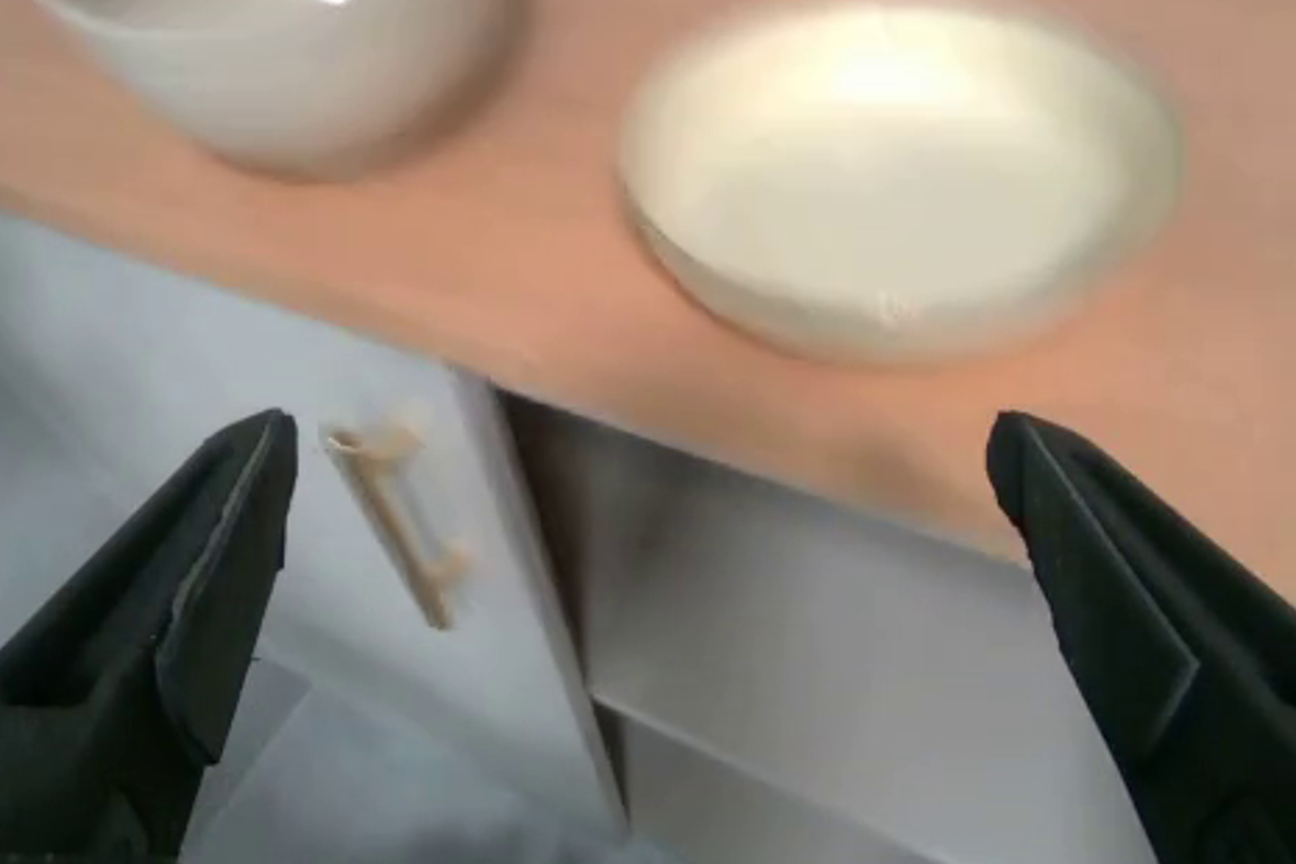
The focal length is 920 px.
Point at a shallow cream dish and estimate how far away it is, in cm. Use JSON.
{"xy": [893, 151], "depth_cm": 28.1}
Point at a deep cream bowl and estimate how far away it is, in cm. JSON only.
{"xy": [277, 40], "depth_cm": 25.4}
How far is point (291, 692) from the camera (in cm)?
103.6
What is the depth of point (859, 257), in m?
0.256
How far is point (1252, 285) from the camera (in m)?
0.229
